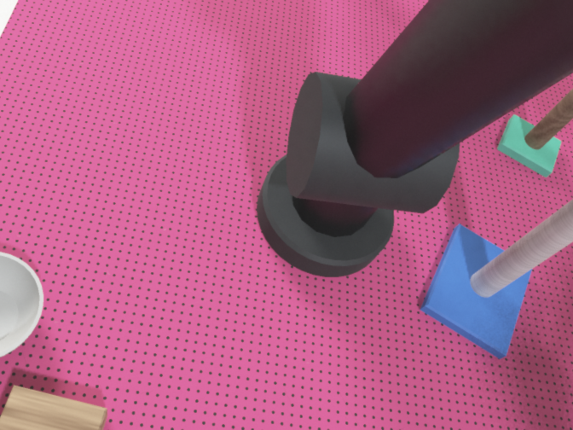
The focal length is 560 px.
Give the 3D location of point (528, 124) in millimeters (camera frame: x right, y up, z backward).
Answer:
(315, 118, -749)

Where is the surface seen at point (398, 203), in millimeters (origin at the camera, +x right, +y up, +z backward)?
(95, 10, -482)

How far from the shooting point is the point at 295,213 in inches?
21.93

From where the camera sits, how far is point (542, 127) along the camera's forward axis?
703mm

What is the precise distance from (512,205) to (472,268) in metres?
0.131

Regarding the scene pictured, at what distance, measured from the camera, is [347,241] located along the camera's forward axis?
0.557m

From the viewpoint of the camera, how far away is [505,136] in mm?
729

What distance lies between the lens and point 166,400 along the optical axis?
0.468 meters

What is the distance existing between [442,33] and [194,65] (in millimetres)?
426

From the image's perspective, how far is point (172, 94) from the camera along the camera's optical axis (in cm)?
63.9

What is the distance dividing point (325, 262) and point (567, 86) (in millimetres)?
530

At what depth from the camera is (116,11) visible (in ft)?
2.237

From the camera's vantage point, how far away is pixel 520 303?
0.599 m

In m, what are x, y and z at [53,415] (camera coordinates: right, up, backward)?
(-0.175, -0.151, -0.410)

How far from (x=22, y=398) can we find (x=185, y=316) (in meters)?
0.152

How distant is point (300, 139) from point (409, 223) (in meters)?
0.206

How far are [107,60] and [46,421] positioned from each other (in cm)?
40.8

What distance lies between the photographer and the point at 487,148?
728 millimetres
